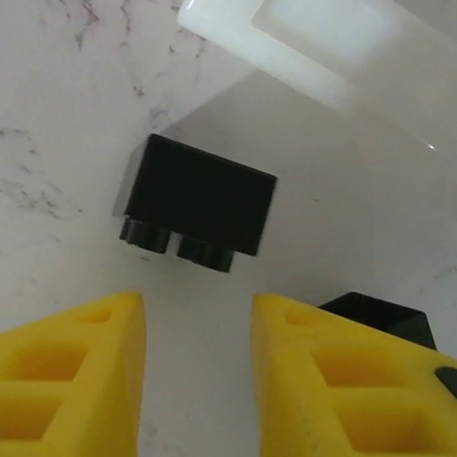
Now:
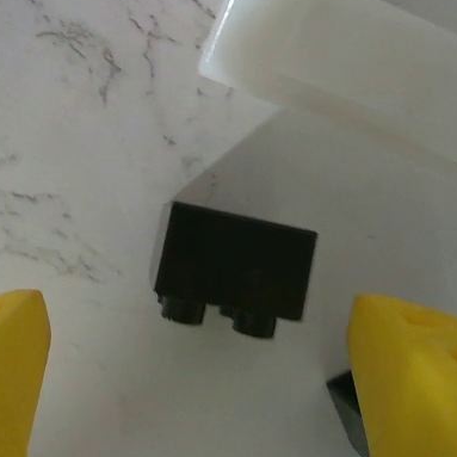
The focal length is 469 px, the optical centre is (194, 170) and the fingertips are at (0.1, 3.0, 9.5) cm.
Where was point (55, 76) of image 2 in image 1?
[33, 17]
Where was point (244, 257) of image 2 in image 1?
[206, 194]
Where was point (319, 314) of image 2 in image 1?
[267, 258]
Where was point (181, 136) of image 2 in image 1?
[151, 88]
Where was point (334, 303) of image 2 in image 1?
[281, 250]
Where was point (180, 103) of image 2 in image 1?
[152, 57]
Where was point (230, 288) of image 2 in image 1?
[195, 219]
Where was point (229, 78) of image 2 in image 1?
[207, 27]
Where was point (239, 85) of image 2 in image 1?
[215, 35]
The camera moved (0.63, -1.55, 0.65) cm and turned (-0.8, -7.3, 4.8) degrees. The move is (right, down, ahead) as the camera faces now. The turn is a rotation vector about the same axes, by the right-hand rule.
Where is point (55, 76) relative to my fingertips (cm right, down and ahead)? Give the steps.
In image 1: (33, 17)
Lens distortion: small
Corrected for the turn = (33, 17) rotated by (0.8, 7.3, -4.8) degrees = (85, 27)
Parallax in y = 27 - 76 = -49 px
Pixels from centre = 27 - 170 = -143 px
Depth = (focal length * move down - pixels from centre * move ahead) / parallax = (469 * (-1.55) - (-143) * 0.65) / (-49) = (-726.95 - (-92.95)) / (-49) = -634 / (-49) = 12.9 cm
Right of the camera = (x - centre x) * depth / focal length = (55 - 194) * 12.9 / 469 = -3.8 cm
Down from the camera = (y - centre y) * depth / focal length = (76 - 170) * 12.9 / 469 = -2.6 cm
From the fingertips = (right, down, depth) - fingertips = (-3.8, -2.6, 12.9) - (0.1, 3.0, 9.5) = (-3.9, -5.6, 3.4) cm
Would the fingertips close on that exact spot? no
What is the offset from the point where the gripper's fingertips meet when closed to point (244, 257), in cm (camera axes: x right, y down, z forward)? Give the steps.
In image 1: (206, 194)
Lens distortion: small
Corrected for the turn = (206, 194) rotated by (0.8, 7.3, -4.8) degrees = (268, 184)
Parallax in y = 184 - 257 = -73 px
Pixels from centre = 184 - 170 = 14 px
Depth = (focal length * move down - pixels from centre * move ahead) / parallax = (469 * (-1.55) - 14 * 0.65) / (-73) = (-726.95 - 9.1) / (-73) = -736.05 / (-73) = 10.1 cm
Right of the camera = (x - centre x) * depth / focal length = (244 - 194) * 10.1 / 469 = 1.1 cm
Down from the camera = (y - centre y) * depth / focal length = (257 - 170) * 10.1 / 469 = 1.9 cm
From the fingertips = (right, down, depth) - fingertips = (1.1, 1.9, 10.1) - (0.1, 3.0, 9.5) = (1.0, -1.1, 0.6) cm
Would the fingertips close on that exact spot? maybe
